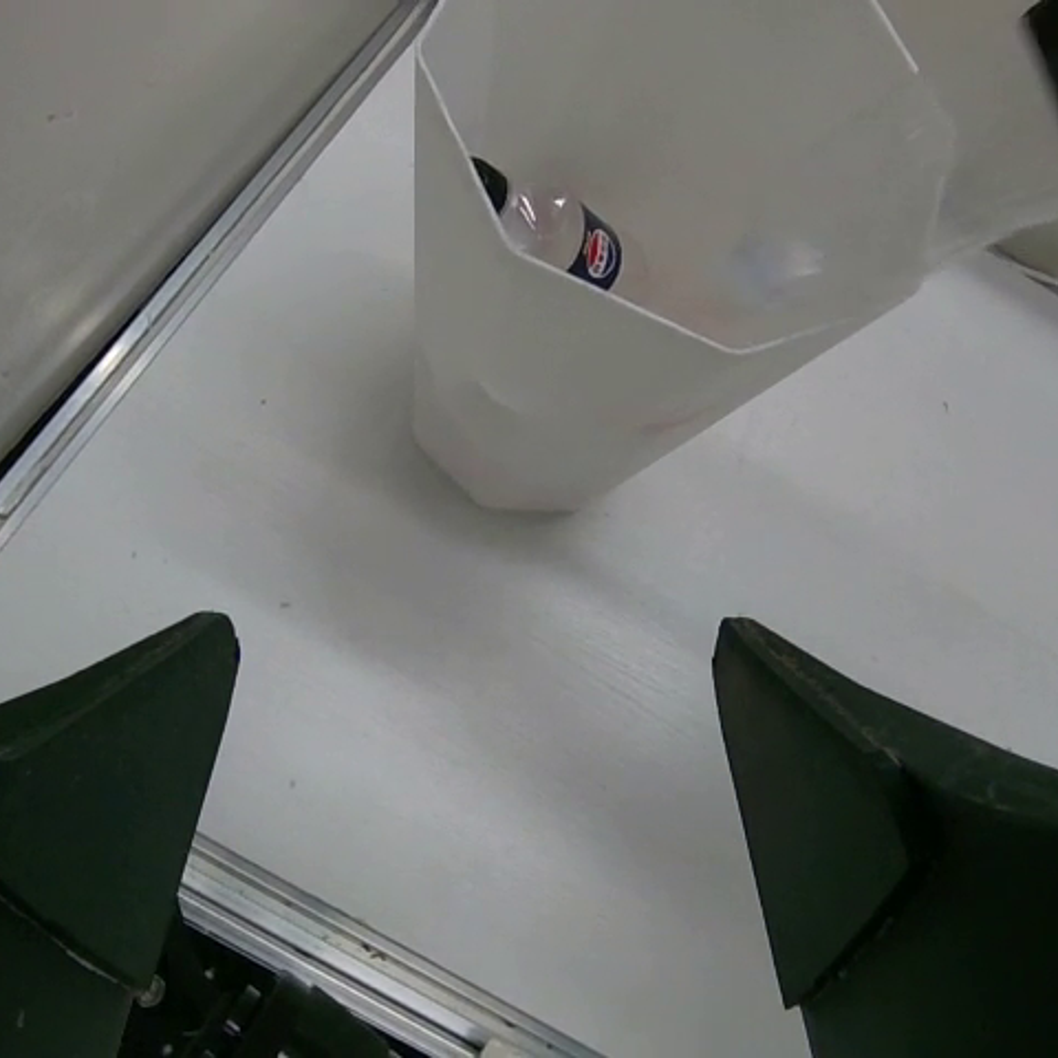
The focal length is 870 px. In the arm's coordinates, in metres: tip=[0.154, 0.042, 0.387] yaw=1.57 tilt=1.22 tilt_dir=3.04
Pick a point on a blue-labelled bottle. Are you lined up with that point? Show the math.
Blue-labelled bottle: pixel (574, 239)
Spot straight below the gripper: (331, 765)
Error right in the image ~ 0.113 m
Error up in the image ~ 0.290 m
Image right, in the arm's axes = (cos(yaw), sin(yaw)) = (cos(1.57), sin(1.57)) = (0.001, 1.000)
Image up, in the arm's axes = (-sin(yaw), cos(yaw)) = (-1.000, 0.001)
Move = error right * image right + error up * image up = 0.113 * (0.001, 1.000) + 0.290 * (-1.000, 0.001) = (-0.290, 0.113) m
Goal = tip + move = (0.154, 0.042) + (-0.290, 0.113) = (-0.136, 0.155) m
Length of the move = sqrt((-0.290)**2 + 0.113**2) = 0.311 m
Lined up (within 0.02 m)? 0.311 >= 0.02, so no
